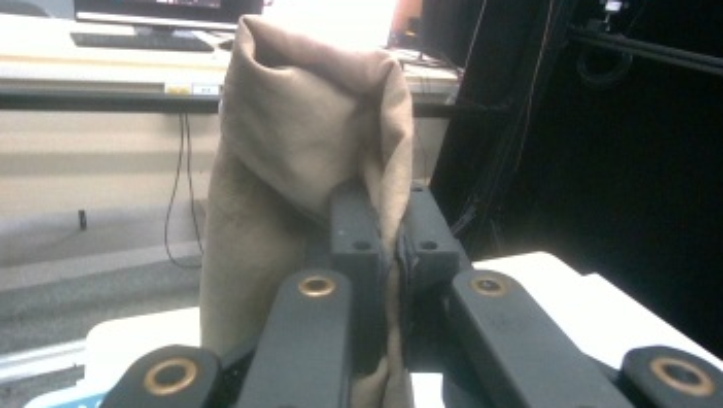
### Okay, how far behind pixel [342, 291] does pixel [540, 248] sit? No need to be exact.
5 ft

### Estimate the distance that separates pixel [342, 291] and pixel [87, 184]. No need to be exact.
5 ft

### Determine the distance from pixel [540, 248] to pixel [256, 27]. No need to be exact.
6 ft

